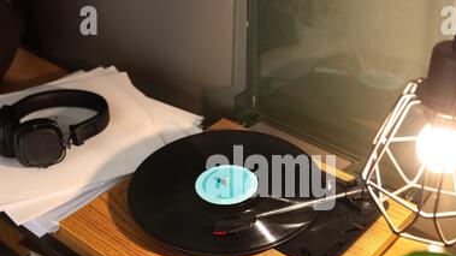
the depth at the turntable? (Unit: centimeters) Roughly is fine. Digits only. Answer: 118
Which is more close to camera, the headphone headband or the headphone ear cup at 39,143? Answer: headphone ear cup
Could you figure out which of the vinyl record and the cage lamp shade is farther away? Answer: vinyl record
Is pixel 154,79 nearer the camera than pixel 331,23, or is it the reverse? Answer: pixel 331,23
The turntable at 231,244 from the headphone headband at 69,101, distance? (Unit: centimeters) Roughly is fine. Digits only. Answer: 54
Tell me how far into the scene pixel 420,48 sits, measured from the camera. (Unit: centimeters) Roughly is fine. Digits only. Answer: 126
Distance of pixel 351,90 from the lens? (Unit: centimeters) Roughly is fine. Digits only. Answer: 138
